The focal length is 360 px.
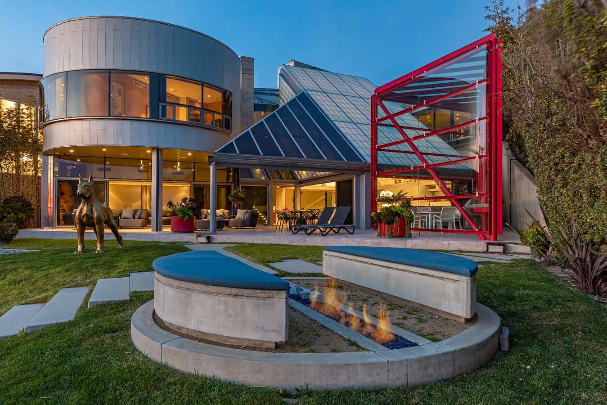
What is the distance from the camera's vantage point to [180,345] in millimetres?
2680

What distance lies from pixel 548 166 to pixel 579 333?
2516mm

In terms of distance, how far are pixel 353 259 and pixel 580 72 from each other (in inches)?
121

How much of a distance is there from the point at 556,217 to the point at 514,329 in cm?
266

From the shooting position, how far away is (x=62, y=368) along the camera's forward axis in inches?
108

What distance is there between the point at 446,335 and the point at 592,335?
4.99 feet

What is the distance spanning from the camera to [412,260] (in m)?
3.84

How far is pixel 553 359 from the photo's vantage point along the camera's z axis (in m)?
2.89

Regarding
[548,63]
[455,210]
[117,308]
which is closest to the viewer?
[548,63]

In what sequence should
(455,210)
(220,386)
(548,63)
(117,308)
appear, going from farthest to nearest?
(455,210) > (117,308) > (548,63) > (220,386)

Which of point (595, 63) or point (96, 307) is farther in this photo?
point (96, 307)

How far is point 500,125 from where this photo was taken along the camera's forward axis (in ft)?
32.4

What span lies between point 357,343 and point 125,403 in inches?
64.2

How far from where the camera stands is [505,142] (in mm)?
16375

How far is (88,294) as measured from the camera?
5.01 metres

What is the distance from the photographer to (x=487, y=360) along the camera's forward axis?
287 centimetres

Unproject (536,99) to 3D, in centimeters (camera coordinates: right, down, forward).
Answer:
(311, -137, 485)

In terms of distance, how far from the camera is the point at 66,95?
46.6 ft

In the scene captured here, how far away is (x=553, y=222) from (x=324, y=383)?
4931 mm

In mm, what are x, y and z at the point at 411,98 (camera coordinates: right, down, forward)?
(4071, -3927, 13680)

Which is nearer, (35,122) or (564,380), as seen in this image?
(564,380)

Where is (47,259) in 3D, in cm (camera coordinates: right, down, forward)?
(-527, 118, 745)

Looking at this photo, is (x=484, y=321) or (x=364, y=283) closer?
(x=484, y=321)
